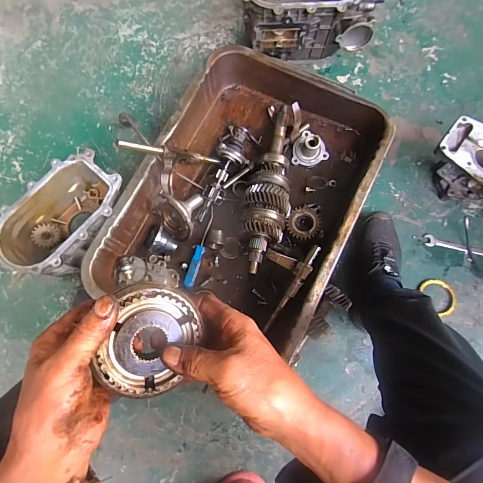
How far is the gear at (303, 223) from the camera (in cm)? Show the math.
Edge pixels: (304, 205), (304, 241)
Actual size ≈ 8.0 cm
Size in pixels = 241 − 205 = 36 px
Focal length ≈ 320 px
Distance = focal length × actual size ÷ size in pixels = 320 × 8.0 ÷ 36 = 71.1 cm
